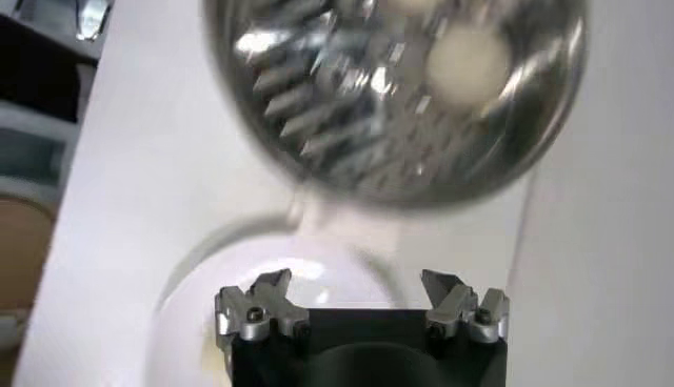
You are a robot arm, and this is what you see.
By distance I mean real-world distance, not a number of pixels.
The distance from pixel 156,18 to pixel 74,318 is 36.8 cm.
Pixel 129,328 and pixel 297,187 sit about 26.1 cm from each other.
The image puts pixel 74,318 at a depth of 39.8 cm.
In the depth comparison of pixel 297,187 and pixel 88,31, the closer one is pixel 297,187.
